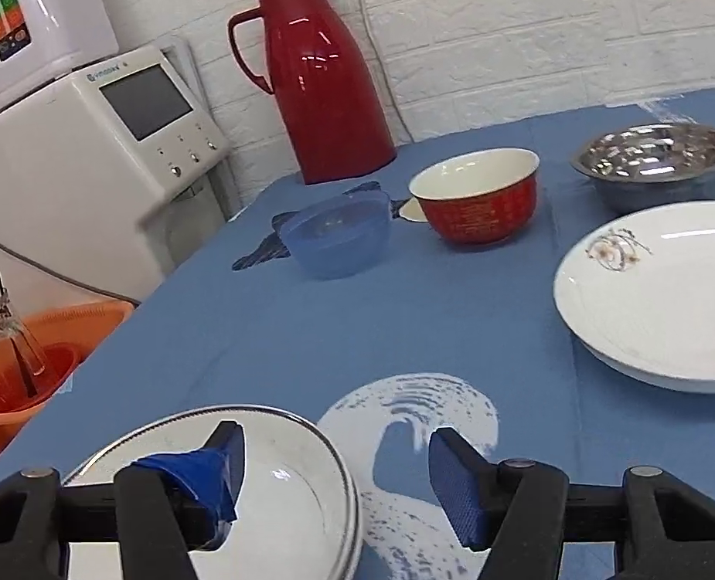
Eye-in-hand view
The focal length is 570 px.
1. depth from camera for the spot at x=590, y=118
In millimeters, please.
695 mm
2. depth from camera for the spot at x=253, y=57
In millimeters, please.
805 mm
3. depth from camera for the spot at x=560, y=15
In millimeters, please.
701 mm
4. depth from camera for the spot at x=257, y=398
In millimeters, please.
363 mm
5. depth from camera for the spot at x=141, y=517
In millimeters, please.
75 mm
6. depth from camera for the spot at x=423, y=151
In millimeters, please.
776 mm
